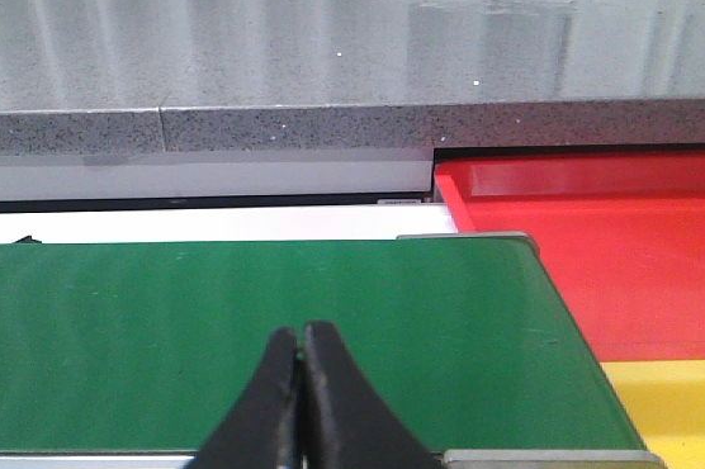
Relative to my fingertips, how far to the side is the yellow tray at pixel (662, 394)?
Around 17.6cm to the right.
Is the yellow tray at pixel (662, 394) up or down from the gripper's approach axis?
Move down.
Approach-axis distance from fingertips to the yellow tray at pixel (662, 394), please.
Around 16.1cm to go.
